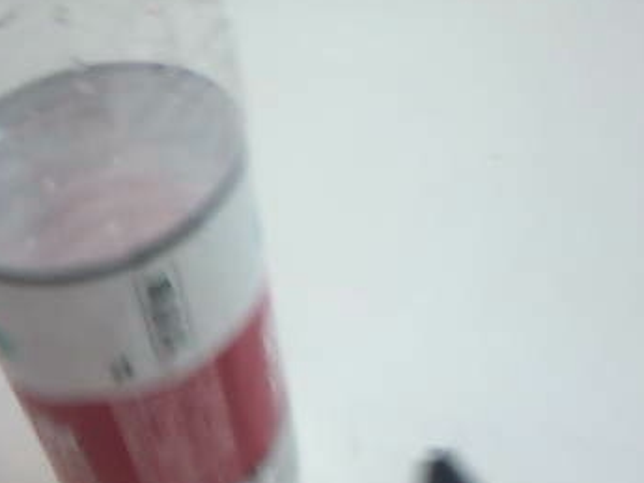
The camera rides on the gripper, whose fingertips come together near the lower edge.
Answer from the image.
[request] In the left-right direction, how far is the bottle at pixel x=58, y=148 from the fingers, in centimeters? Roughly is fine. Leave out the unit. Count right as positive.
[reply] -2
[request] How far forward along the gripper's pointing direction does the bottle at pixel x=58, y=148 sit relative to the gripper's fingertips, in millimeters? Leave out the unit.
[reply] 49
